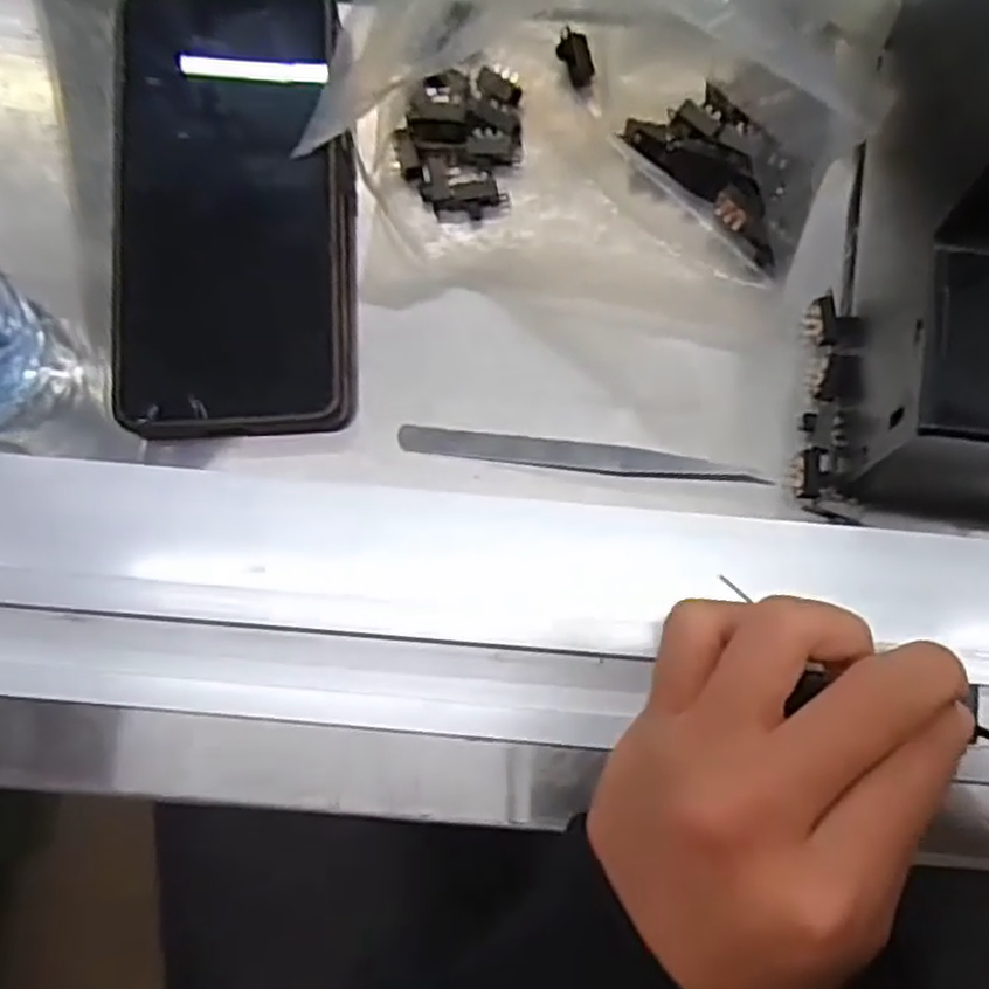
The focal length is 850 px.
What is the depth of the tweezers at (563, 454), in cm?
29.5
